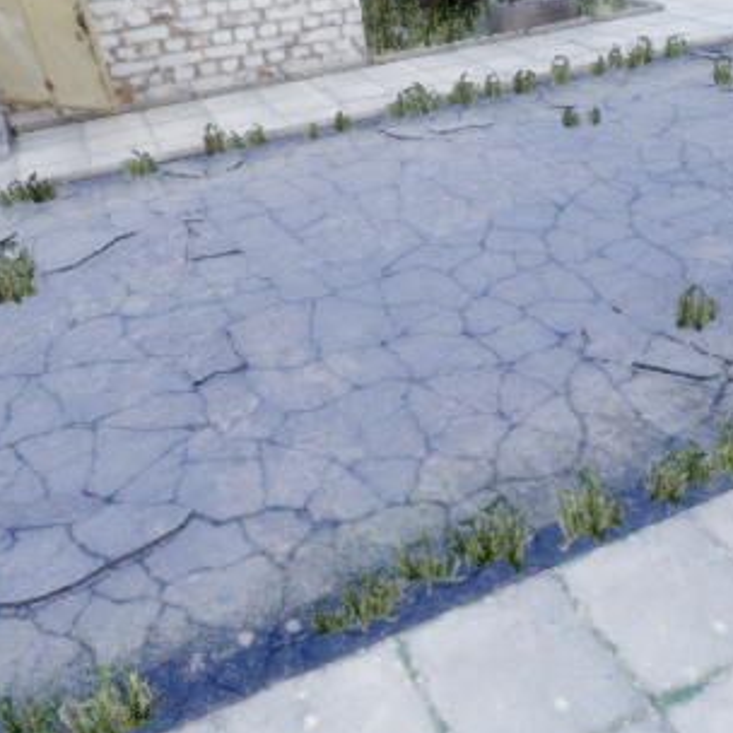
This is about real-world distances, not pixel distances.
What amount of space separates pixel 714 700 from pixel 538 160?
7.62 m

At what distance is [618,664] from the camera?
3.94 metres

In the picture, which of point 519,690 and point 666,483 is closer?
point 519,690

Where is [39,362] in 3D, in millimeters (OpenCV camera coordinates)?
(-2898, -28, 7273)

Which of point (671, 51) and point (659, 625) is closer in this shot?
point (659, 625)

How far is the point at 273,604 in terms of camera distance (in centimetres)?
462

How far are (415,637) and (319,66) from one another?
13.0 metres

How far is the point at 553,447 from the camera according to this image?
5.39 m

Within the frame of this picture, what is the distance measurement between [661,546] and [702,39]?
12.1m

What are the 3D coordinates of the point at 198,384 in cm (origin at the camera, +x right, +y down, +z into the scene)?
(-137, 16, 664)

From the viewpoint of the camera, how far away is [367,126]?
11.8m

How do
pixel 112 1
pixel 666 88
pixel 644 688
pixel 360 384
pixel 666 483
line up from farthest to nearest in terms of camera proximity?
pixel 112 1 → pixel 666 88 → pixel 360 384 → pixel 666 483 → pixel 644 688

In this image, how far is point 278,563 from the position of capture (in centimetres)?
488

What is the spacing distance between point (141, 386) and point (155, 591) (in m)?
2.32

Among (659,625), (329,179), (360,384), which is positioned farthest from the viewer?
(329,179)

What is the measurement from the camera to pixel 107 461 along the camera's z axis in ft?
19.5

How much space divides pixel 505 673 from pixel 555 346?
313 centimetres

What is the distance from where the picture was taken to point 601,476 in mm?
5083

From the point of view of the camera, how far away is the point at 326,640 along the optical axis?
4354 millimetres

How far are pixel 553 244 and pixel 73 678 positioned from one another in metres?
5.84

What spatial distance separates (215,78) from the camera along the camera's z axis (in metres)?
14.5

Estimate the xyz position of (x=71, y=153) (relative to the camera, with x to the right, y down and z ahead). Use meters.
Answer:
(-4.44, -3.26, 12.34)
